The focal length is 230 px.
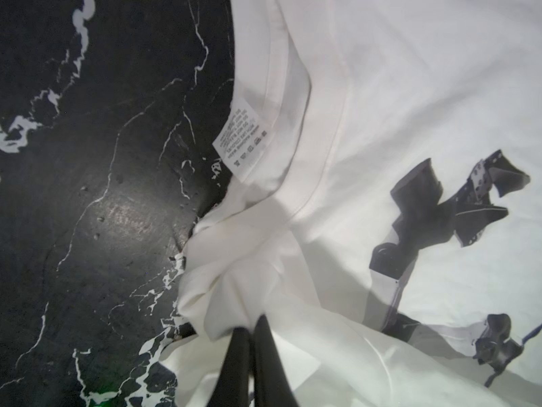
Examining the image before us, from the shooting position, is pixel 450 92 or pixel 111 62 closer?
pixel 111 62

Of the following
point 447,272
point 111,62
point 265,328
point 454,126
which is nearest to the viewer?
point 265,328

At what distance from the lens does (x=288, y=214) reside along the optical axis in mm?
154

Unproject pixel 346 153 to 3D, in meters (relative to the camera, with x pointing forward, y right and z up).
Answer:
(0.148, 0.047, 0.030)

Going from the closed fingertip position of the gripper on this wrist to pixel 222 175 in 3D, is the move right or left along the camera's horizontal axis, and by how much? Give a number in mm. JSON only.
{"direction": "left", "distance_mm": 23}

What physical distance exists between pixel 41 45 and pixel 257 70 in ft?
0.35

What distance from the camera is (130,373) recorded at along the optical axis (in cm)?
16.9

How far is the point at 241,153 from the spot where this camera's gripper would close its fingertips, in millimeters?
88

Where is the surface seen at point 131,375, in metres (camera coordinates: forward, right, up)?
(0.170, -0.108, -0.125)

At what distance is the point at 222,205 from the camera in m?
0.14

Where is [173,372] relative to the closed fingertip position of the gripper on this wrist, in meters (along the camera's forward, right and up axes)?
(0.084, -0.071, -0.079)

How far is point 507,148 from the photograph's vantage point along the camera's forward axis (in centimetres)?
17.8

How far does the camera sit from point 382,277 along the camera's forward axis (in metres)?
0.19

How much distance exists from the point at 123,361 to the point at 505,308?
0.35 meters

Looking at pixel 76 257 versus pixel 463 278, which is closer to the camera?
pixel 76 257

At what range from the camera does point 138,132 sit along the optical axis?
12.1 centimetres

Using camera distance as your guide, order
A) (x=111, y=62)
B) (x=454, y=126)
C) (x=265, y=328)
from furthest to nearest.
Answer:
(x=454, y=126) → (x=111, y=62) → (x=265, y=328)

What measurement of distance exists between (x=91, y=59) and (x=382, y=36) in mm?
154

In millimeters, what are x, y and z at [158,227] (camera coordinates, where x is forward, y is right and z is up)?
(140, -72, -14)

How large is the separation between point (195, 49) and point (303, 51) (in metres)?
0.06

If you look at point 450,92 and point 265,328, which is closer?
point 265,328

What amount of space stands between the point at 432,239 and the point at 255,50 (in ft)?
0.61

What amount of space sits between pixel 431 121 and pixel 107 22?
19.1 centimetres

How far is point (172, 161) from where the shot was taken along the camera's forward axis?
0.13 meters

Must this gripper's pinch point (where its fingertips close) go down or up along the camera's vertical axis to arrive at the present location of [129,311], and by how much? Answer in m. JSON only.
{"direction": "down", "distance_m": 0.022}

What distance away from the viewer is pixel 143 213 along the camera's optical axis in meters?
0.14

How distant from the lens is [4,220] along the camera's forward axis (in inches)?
4.54
